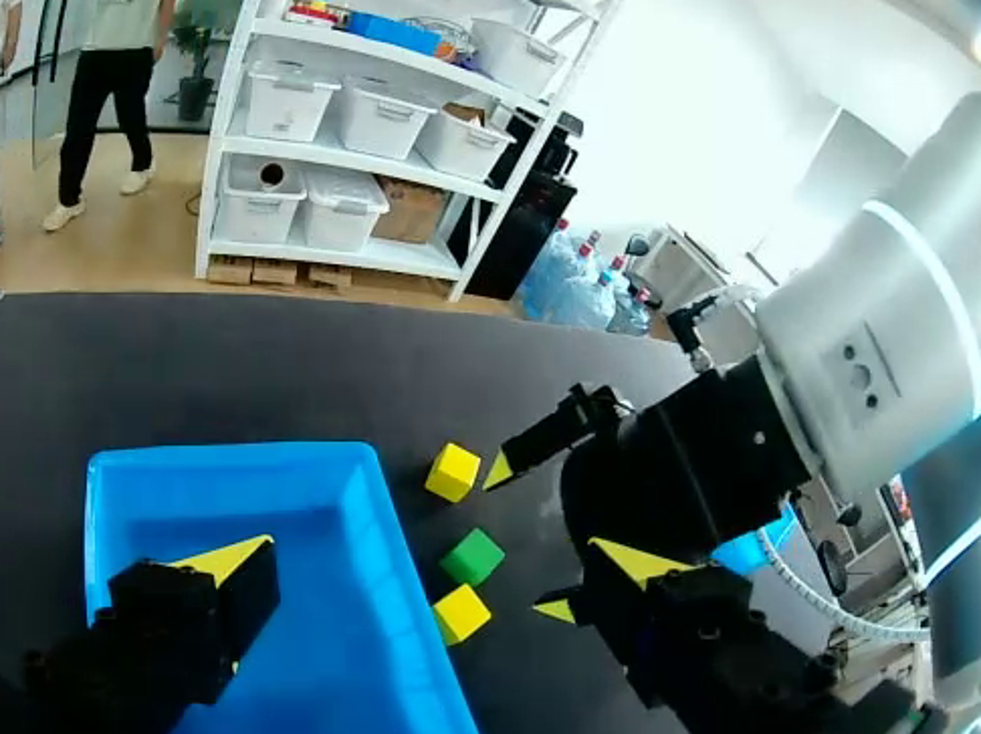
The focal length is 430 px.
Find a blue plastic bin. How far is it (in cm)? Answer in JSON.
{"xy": [317, 694], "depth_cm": 20.1}
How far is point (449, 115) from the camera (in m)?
1.260
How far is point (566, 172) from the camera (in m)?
1.638
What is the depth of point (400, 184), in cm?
150.2
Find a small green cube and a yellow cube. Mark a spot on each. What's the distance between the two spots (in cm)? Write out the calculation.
Small green cube: pixel (475, 557), depth: about 27.8 cm
Yellow cube: pixel (453, 476), depth: about 31.7 cm
Offset in the image plane: about 5.2 cm
Depth offset = 31.7 - 27.8 = 3.9 cm
Distance = sqrt(offset in the image plane^2 + depth offset^2) = sqrt(5.2^2 + 3.9^2) = 6.5 cm
